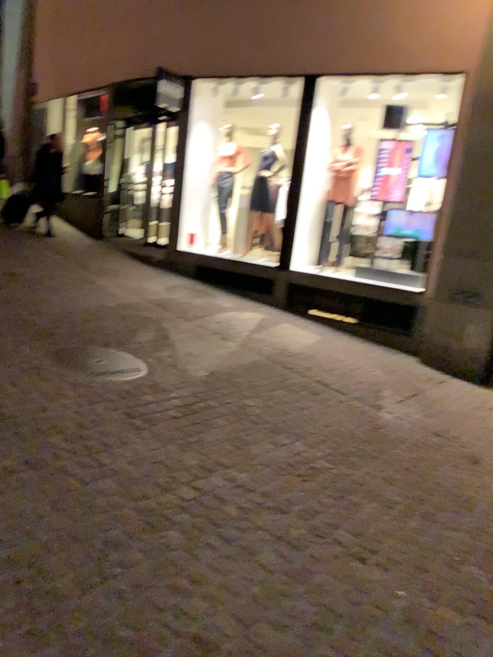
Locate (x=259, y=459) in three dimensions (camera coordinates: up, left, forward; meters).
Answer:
(-0.78, -0.08, 3.05)

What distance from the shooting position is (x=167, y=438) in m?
3.00

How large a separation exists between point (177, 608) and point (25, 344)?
2634mm

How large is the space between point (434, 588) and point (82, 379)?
7.68ft

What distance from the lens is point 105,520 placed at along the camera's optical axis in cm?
212

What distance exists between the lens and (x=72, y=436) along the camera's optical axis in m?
2.73

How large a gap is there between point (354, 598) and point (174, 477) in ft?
3.19

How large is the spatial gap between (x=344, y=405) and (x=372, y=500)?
5.00 ft

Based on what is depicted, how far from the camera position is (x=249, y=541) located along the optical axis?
7.36ft

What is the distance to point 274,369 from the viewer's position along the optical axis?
4871mm

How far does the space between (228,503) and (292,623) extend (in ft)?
2.35

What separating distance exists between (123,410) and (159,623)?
164 centimetres

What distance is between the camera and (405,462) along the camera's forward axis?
11.7ft

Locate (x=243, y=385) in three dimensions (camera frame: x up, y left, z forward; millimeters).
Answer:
(-500, 13, 4258)

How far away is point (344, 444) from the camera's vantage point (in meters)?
3.59

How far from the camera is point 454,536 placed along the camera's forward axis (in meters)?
2.75

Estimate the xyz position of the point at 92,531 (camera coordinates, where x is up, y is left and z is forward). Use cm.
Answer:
(-79, 58, 205)

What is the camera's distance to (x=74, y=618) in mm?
1632
